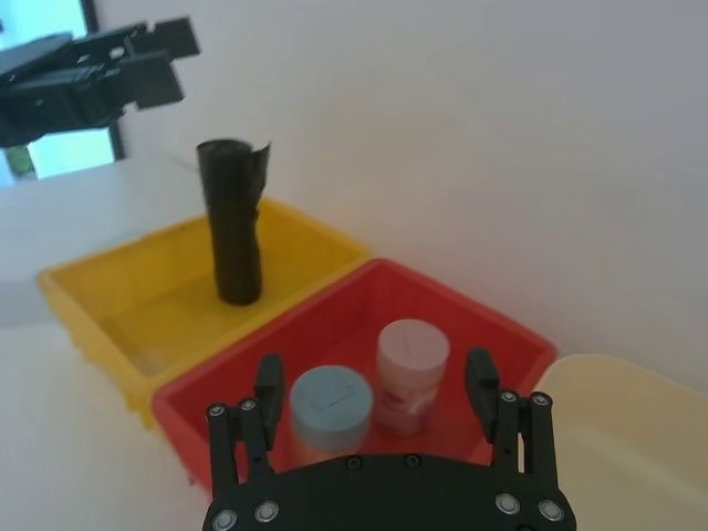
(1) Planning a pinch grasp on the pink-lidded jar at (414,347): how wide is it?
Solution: ~4.5 cm
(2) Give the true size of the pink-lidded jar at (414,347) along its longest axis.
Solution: ~8.9 cm
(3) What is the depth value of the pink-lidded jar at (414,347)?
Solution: ~31.0 cm
